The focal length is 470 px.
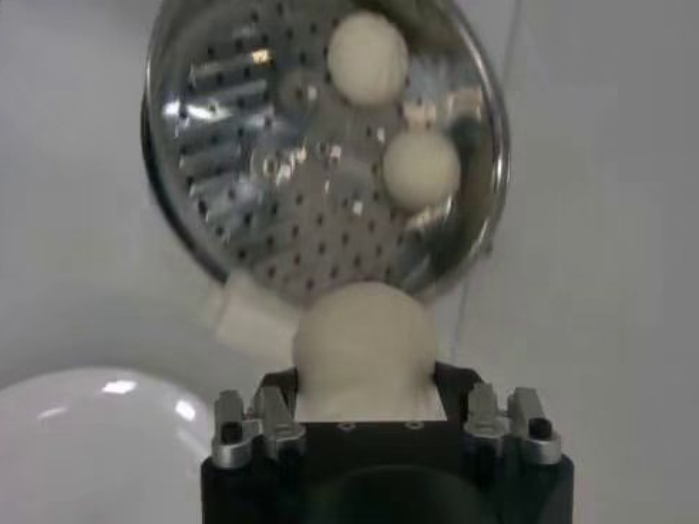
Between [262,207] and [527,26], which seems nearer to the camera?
[262,207]

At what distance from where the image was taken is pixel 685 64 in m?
0.71

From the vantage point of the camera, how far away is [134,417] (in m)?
0.45

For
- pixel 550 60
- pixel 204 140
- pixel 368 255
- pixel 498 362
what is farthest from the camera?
pixel 550 60

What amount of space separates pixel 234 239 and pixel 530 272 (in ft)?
1.43

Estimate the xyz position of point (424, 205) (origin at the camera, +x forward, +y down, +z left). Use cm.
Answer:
(44.0, -5.2, -7.0)

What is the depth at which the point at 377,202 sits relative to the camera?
17.18 inches

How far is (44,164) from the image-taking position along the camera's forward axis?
45.6cm

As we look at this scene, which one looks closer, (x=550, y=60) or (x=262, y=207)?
(x=262, y=207)

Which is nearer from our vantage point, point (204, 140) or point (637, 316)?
point (204, 140)

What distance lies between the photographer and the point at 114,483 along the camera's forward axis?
44.3 centimetres

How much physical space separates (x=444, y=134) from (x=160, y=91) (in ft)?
0.84

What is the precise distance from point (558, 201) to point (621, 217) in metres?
0.09

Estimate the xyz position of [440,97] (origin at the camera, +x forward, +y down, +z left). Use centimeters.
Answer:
(45.5, -15.9, -8.8)

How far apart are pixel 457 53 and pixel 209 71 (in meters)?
0.22

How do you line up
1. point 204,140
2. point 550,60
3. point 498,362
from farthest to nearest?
point 550,60
point 498,362
point 204,140

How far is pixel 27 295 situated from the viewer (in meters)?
0.44

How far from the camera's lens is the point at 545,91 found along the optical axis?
0.66 metres

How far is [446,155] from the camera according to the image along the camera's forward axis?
423 millimetres

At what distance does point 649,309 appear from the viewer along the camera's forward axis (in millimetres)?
667

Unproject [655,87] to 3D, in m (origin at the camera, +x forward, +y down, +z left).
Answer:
(0.691, -0.257, -0.451)

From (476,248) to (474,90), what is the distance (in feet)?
0.51

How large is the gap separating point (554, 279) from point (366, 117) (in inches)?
14.62
